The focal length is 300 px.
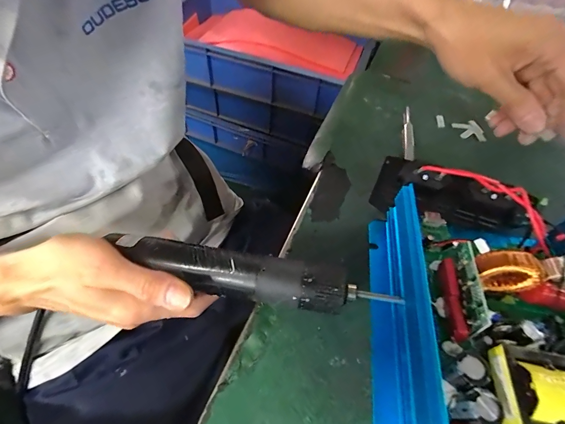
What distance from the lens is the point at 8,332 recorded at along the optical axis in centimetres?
28.2

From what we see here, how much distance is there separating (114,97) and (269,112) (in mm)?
683

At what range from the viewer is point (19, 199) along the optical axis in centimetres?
25.5

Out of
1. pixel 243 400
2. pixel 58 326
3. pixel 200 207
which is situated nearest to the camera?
pixel 243 400

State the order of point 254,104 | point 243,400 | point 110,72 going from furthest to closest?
point 254,104
point 110,72
point 243,400

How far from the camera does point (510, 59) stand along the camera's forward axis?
235mm

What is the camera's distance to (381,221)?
28.7 centimetres

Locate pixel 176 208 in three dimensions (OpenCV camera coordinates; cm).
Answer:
(-12.9, -0.5, 37.1)

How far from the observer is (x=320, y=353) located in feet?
0.705

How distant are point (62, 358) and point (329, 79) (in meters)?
0.697

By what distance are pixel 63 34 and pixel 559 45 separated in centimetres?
35.2

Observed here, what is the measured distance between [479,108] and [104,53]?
1.422 feet

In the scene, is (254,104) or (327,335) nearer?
(327,335)

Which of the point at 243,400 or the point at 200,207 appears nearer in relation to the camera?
the point at 243,400

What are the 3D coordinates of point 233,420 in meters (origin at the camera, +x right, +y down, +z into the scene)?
(-0.030, 0.129, 0.189)

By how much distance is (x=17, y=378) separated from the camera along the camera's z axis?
0.307m

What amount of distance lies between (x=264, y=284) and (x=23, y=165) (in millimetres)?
217

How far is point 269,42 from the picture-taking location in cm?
82.0

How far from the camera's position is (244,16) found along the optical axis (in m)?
0.833

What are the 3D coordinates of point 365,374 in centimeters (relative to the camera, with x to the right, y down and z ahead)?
(5.6, 11.0, 20.7)

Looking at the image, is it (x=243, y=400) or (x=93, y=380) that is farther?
(x=93, y=380)

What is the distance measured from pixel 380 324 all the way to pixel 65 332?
30.4 centimetres

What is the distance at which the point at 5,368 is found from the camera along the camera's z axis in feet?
0.985
